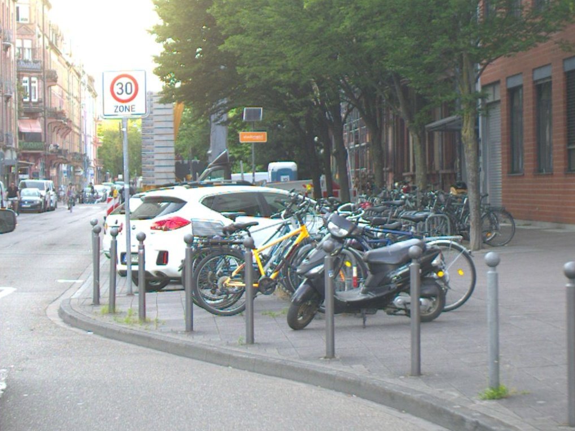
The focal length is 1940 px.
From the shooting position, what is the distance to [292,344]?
1734cm

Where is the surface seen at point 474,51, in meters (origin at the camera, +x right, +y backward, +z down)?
(3.42, -35.73, -2.99)

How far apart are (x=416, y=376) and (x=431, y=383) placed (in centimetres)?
45

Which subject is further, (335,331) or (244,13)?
(244,13)

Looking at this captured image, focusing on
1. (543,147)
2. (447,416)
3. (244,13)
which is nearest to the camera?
(447,416)

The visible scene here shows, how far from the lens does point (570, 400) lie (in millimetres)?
12735

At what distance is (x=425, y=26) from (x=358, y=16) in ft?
23.2

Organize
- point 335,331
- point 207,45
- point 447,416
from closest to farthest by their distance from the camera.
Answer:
point 447,416
point 335,331
point 207,45

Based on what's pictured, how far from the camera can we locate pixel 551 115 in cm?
4731

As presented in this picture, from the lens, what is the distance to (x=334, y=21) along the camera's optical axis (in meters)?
40.9

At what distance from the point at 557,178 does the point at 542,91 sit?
2619 mm

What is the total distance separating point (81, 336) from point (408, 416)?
23.7 ft

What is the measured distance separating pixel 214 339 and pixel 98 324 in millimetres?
3183

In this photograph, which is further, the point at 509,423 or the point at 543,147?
the point at 543,147

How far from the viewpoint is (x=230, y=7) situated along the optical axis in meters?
57.3

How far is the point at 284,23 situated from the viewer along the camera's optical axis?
4252cm

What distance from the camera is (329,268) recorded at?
18163 millimetres

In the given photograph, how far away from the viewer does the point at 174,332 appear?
1884cm

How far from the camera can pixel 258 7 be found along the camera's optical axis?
48.5 meters

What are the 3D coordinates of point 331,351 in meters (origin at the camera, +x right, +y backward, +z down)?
(0.38, -16.58, 1.15)

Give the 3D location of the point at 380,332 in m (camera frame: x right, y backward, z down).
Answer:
(0.86, -17.99, 1.07)

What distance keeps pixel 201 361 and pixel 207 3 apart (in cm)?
4223

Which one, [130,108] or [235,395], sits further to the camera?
[130,108]
